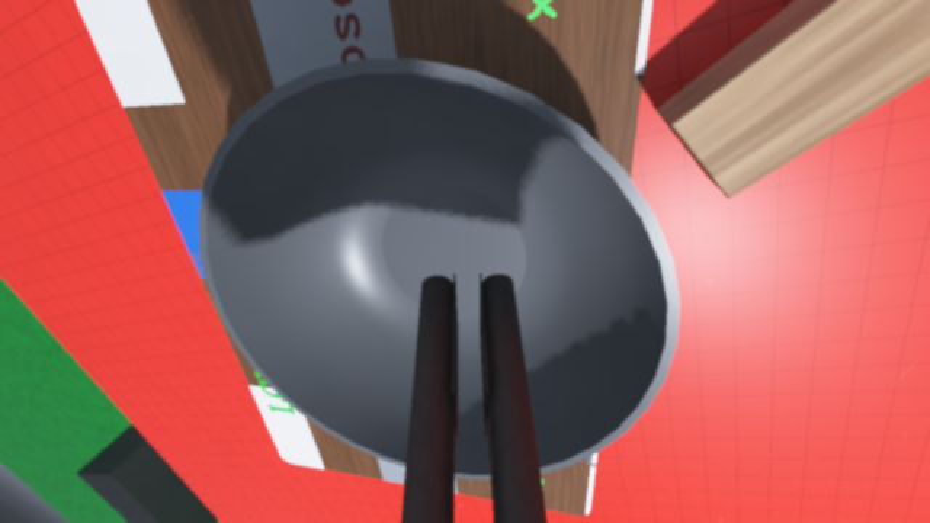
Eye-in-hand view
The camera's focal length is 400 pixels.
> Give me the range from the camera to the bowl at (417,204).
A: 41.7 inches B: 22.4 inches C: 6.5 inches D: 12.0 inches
C: 6.5 inches
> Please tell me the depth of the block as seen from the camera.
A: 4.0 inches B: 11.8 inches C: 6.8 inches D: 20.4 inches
A: 4.0 inches
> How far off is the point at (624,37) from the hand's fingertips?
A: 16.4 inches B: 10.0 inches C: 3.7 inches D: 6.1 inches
C: 3.7 inches
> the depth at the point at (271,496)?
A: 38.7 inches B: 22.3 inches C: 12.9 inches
C: 12.9 inches
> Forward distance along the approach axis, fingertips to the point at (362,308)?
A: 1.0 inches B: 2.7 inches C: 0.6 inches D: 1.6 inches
D: 1.6 inches
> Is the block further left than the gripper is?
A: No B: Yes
A: No
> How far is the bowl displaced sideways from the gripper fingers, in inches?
0.8 inches to the left.
